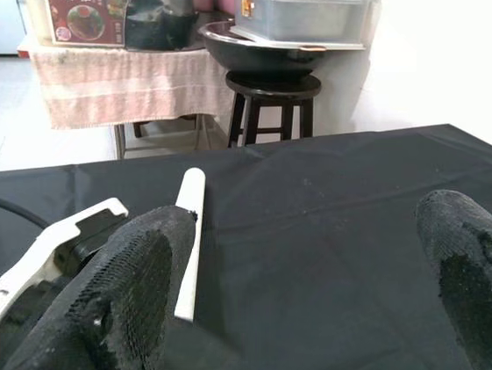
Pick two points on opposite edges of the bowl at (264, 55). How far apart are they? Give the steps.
Physical size ≈ 27.7 cm
Edges: (203, 37), (312, 70)
Size in pixels = √((312 - 203)² + (70 - 37)²) = 114 px
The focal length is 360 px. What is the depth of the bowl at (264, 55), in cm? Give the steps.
Depth = focal length × physical size / size in pixels = 360 × 27.7 / 114 = 87.5 cm
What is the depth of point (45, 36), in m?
0.894
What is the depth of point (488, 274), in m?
0.068
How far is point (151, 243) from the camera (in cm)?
7.4
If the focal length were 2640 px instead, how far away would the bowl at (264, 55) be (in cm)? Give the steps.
Depth = focal length × physical size / size in pixels = 2640 × 27.7 / 114 = 641.5 cm
